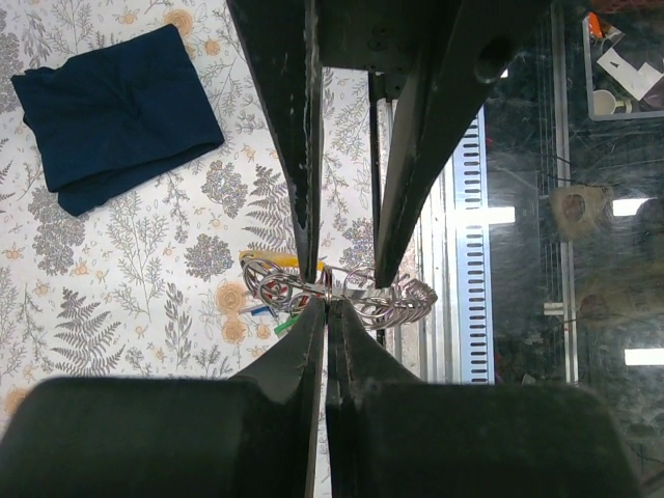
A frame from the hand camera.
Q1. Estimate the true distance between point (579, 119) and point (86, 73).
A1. ~59.0 centimeters

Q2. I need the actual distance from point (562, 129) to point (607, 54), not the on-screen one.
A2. Around 10.5 centimeters.

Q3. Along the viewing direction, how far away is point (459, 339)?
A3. Somewhere near 48.9 centimeters.

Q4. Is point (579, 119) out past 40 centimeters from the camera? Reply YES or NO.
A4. YES

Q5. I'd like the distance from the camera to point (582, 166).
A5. Maybe 48.3 centimeters.

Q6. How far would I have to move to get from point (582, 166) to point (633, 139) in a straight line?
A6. Somewhere around 6.8 centimeters.

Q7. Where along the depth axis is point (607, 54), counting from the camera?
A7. Around 48.3 centimeters.

